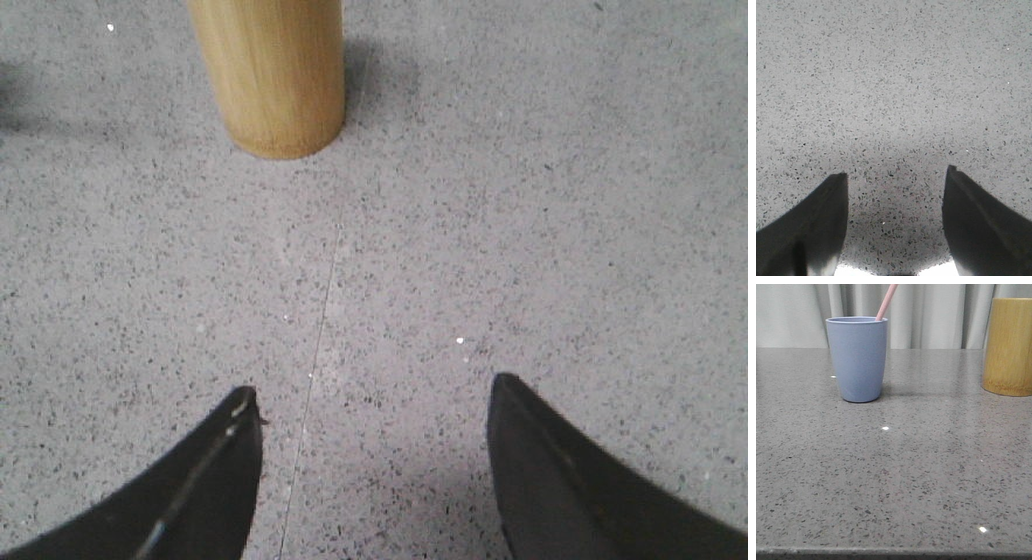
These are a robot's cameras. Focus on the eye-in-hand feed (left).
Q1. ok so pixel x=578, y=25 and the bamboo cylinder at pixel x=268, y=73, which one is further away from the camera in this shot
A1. Pixel x=578, y=25

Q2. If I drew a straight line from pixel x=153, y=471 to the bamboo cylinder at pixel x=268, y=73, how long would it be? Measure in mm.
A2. 252 millimeters

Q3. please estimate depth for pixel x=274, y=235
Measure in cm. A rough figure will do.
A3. 33 centimeters

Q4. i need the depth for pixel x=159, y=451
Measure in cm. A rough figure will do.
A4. 27 centimeters

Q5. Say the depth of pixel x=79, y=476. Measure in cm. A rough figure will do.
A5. 26 centimeters

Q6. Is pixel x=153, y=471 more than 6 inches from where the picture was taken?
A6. No

